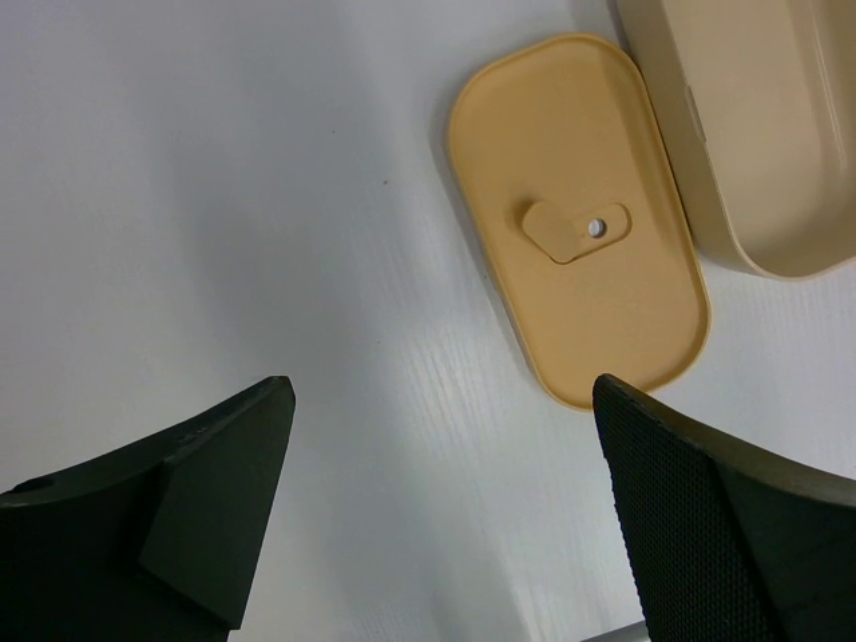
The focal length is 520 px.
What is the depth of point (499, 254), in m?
0.262
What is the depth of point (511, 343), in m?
0.277
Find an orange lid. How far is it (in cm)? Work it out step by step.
Position in the image: (578, 221)
Opposite edges: (485, 249), (676, 191)
Size in the image = √((676 - 485)² + (249 - 191)²) = 200 px
Real size ≈ 10.1 cm
Depth = focal length · real size / size in the image = 520 · 10.1 / 200 = 26.3 cm
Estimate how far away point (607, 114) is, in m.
0.253
